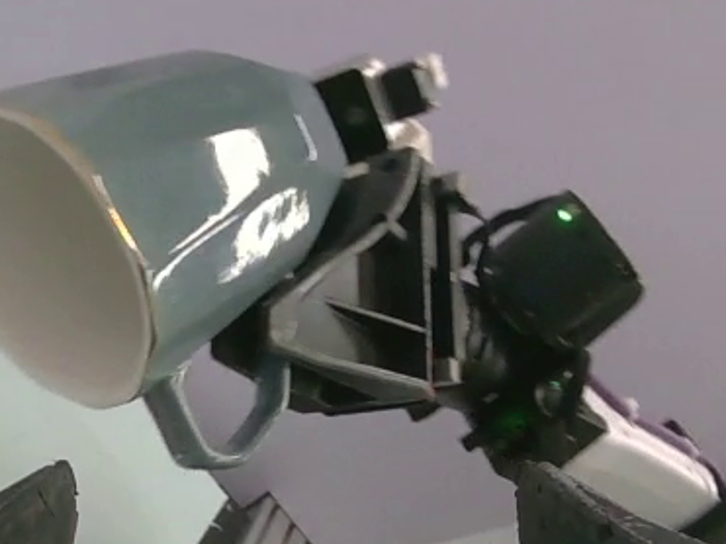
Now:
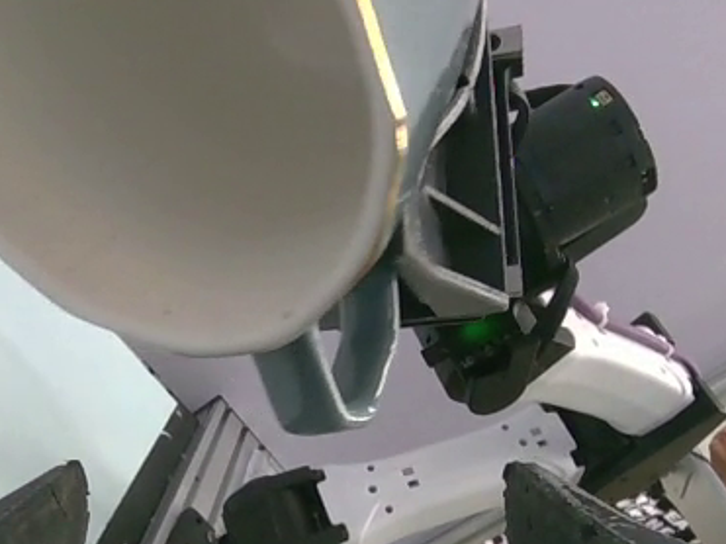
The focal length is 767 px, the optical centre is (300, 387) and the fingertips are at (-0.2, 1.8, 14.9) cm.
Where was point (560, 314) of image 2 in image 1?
[572, 398]
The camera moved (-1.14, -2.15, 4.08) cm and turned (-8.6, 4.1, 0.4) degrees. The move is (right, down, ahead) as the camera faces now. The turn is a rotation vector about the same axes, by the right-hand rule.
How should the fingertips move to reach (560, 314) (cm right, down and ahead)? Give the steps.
Same point in image 1: (572, 398)
Lens distortion: small
Corrected for the turn = (572, 398) rotated by (8.6, -4.1, -0.4) degrees = (513, 282)
Parallax in x = 513 - 560 = -47 px
Pixels from centre = 513 - 300 = 213 px
Depth = (focal length * move right - pixels from centre * move ahead) / parallax = (767 * (-1.14) - 213 * 4.08) / (-47) = (-874.38 - 869.04) / (-47) = -1743.42 / (-47) = 37.1 cm
Right of the camera = (x - centre x) * depth / focal length = (560 - 300) * 37.1 / 767 = 12.6 cm
Down from the camera = (y - centre y) * depth / focal length = (314 - 387) * 37.1 / 767 = -3.5 cm
From the fingertips = (right, down, depth) - fingertips = (12.6, -3.5, 37.1) - (-0.2, 1.8, 14.9) = (12.8, -5.3, 22.2) cm
Is that point where the fingertips would close? no
